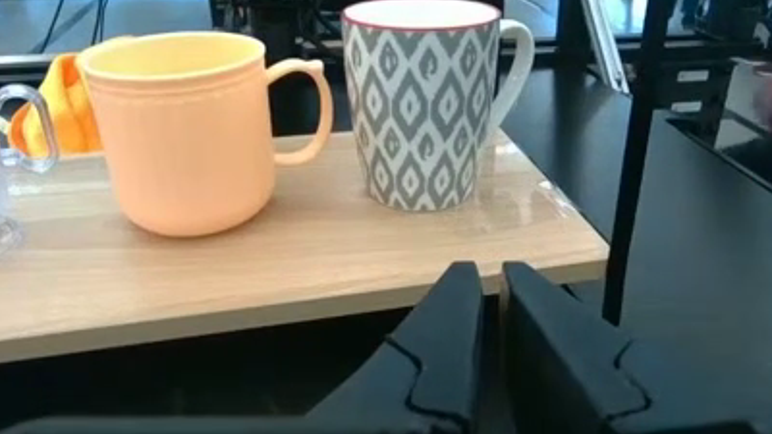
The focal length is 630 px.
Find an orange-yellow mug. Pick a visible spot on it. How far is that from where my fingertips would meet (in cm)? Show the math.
Where the fingertips would meet: at (491, 295), depth ~ 11.0 cm
Orange-yellow mug: at (178, 83), depth ~ 28.0 cm
Forward = object depth - fingertip depth = 28.0 - 11.0 = 17.0 cm
Right of the fingertips ~ -12.5 cm
Down from the fingertips ~ -6.5 cm
Total distance = sqrt(forward**2 + right**2 + down**2) = sqrt(17.0**2 + (-12.5)**2 + (-6.5)**2) = 22.1 cm
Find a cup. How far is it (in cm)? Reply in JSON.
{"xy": [421, 43], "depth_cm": 30.0}
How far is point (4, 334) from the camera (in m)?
0.255
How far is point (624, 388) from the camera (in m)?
0.063
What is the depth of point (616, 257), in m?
0.313
